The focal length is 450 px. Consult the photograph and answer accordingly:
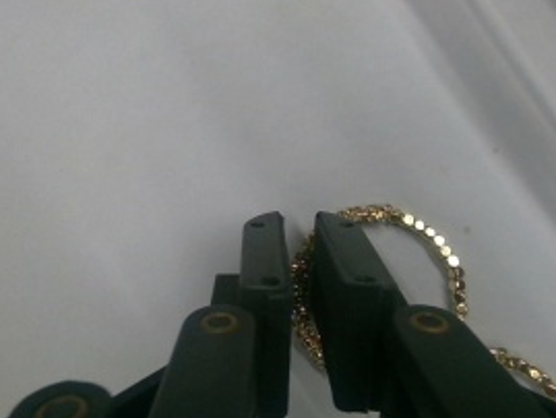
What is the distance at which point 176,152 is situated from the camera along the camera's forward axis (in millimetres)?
113

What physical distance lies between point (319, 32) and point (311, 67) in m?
0.010

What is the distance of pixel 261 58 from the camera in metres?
0.118

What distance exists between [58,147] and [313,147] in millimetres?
65

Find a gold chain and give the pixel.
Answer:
(443, 249)

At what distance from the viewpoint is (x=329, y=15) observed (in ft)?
0.399

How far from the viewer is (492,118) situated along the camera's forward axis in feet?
0.400

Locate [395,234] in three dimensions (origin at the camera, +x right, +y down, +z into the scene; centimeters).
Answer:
(3.0, 0.7, 11.6)

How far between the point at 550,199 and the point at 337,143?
57 millimetres

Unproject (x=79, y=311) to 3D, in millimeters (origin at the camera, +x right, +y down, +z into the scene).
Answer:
(-49, 25, 107)

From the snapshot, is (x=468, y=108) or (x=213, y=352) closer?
(x=213, y=352)

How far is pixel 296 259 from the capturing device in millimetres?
96

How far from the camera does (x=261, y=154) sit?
0.115m

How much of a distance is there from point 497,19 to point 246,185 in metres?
0.081

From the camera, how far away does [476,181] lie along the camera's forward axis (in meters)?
0.119

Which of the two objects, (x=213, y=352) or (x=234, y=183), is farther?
(x=234, y=183)

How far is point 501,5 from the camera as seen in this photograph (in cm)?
12.6
